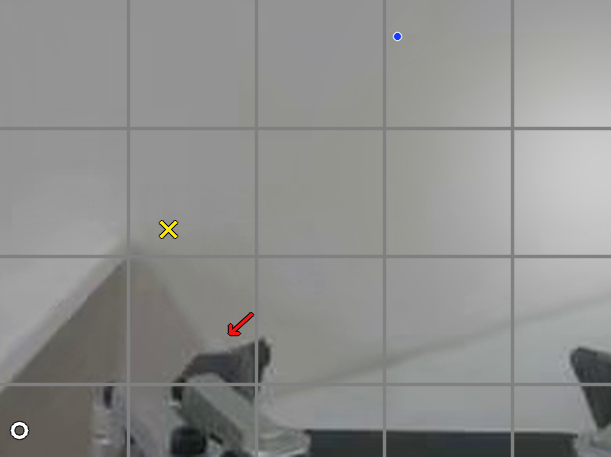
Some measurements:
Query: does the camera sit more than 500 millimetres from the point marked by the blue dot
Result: yes
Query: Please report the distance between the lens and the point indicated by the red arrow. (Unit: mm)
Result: 793 millimetres
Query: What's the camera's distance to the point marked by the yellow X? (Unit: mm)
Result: 767 millimetres
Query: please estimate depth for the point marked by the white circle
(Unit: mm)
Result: 867 millimetres
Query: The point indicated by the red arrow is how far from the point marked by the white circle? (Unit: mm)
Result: 258 millimetres
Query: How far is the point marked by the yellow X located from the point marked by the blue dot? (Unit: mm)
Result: 286 millimetres
